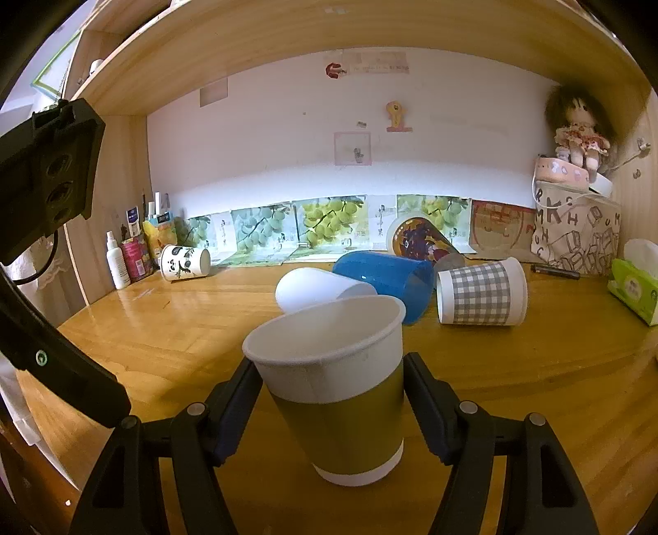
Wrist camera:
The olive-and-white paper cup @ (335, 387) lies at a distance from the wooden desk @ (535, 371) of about 19.7 cm.
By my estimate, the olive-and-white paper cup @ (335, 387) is 7.8 cm from the camera.
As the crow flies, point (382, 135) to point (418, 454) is 49.8 cm.
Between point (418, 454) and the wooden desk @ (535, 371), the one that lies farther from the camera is the wooden desk @ (535, 371).
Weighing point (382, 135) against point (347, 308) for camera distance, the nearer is point (347, 308).
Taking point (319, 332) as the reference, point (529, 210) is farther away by 28.9 cm.
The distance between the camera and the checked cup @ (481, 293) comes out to 20.3 cm.
